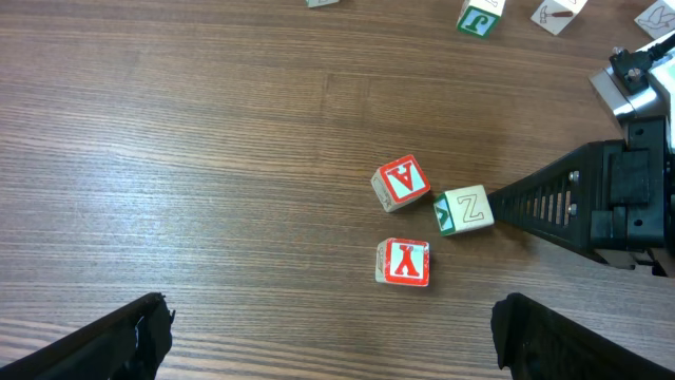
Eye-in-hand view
the surface at x=109, y=261 distance to camera (centimeters):
24.3
the surface at x=614, y=205 distance to camera (centimeters):
16.9
the surface at x=50, y=90 distance to camera (centimeters):
27.5
the surface at x=627, y=339 distance to camera (centimeters):
25.5
the surface at x=496, y=254 distance to camera (centimeters):
26.5
